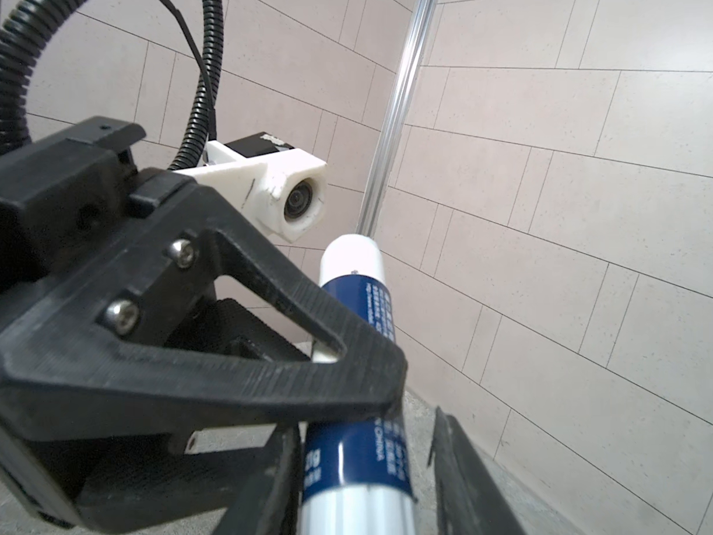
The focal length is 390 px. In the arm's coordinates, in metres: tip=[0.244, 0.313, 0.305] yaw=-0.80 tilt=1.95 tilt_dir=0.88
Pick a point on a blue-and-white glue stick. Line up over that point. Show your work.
Blue-and-white glue stick: pixel (357, 502)
Spot straight below the gripper: (360, 440)
Error right in the image: about -0.001 m
Error up in the image: about -0.017 m
Image right, in the arm's axes = (cos(yaw), sin(yaw)) = (cos(-0.80), sin(-0.80)) = (0.697, -0.717)
Image up, in the arm's axes = (-sin(yaw), cos(yaw)) = (0.717, 0.697)
Move = error right * image right + error up * image up = -0.001 * (0.697, -0.717) + (-0.017) * (0.717, 0.697) = (-0.013, -0.011) m
Target = tip + move = (0.244, 0.313) + (-0.013, -0.011) = (0.231, 0.302) m
Length of the move = sqrt((-0.013)^2 + (-0.011)^2) = 0.017 m
Lined up to begin with (within 0.02 m)? 0.017 < 0.02, so yes
